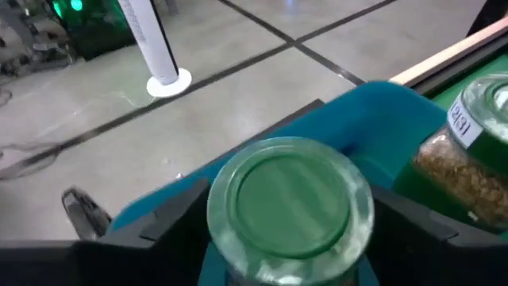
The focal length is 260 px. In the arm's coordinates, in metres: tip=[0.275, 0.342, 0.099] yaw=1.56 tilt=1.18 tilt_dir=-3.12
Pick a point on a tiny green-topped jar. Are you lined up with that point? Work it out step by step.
Tiny green-topped jar: at (290, 205)
Going straight down, the gripper lands at: (279, 190)
Error right in the image ≈ 0.001 m
Error up in the image ≈ -0.024 m
Image right, in the arm's axes = (cos(yaw), sin(yaw)) = (cos(1.56), sin(1.56)) = (0.011, 1.000)
Image up, in the arm's axes = (-sin(yaw), cos(yaw)) = (-1.000, 0.011)
Move = error right × image right + error up × image up = 0.001 × (0.011, 1.000) + (-0.024) × (-1.000, 0.011) = (0.024, 0.001) m
Target = tip + move = (0.275, 0.342) + (0.024, 0.001) = (0.299, 0.343) m
Distance to move = √(0.024² + 0.001²) = 0.024 m
Lined up (within 0.02 m)? 0.024 ≥ 0.02, so no
